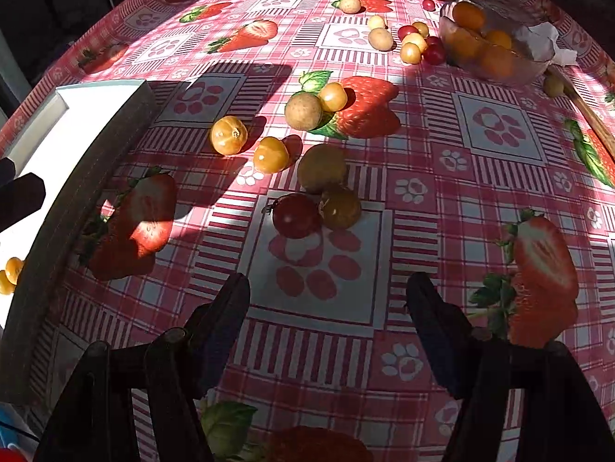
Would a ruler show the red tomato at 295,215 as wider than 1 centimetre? yep
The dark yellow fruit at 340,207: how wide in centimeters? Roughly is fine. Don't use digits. two centimetres
